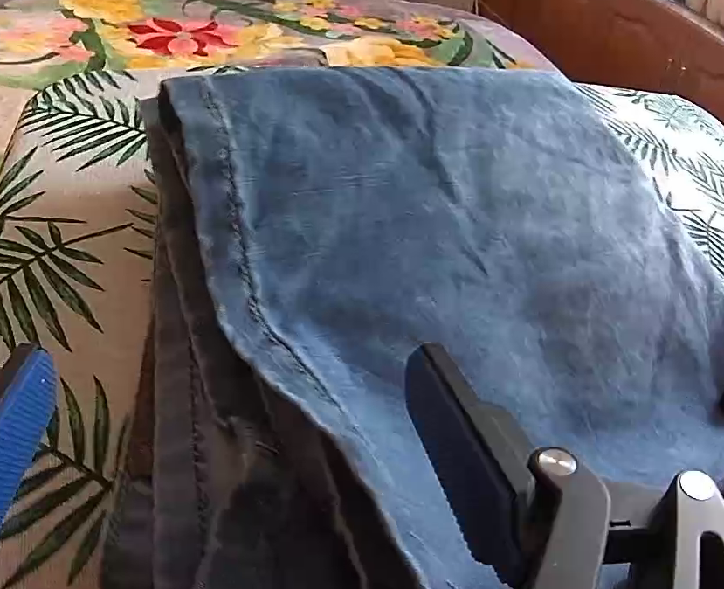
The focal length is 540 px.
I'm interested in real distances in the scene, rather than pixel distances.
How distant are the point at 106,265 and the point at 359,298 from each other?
0.360 ft

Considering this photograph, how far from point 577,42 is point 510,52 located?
2.173 ft

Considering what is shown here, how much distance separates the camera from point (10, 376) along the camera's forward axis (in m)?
0.085

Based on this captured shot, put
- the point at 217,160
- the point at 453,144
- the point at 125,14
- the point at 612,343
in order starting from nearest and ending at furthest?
the point at 217,160
the point at 612,343
the point at 453,144
the point at 125,14

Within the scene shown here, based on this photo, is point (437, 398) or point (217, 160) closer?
point (437, 398)

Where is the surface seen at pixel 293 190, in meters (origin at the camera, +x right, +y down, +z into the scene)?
(-0.024, -0.036, 0.186)

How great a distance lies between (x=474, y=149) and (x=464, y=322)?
0.084m

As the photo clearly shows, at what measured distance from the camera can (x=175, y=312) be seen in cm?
18.4

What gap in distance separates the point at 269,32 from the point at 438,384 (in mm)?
1128

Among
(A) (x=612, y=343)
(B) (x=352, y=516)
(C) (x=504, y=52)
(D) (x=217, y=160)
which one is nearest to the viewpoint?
(B) (x=352, y=516)

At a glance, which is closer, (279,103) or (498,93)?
(279,103)

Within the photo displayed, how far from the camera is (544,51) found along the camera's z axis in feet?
6.237

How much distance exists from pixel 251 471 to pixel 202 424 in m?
0.027

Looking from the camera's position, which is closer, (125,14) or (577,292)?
(577,292)

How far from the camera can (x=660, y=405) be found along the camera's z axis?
190mm

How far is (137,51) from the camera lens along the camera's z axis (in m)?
0.893

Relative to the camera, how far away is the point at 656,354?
20.3cm

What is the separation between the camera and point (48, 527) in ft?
0.442

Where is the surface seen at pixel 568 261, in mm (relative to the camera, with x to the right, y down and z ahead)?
(89, -11, 218)

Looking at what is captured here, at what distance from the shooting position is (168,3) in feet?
3.545

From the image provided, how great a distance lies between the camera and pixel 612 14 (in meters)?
1.545

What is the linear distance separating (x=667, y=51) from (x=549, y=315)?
5.479ft

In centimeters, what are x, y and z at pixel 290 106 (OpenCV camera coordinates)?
(-2.6, -7.1, 19.4)
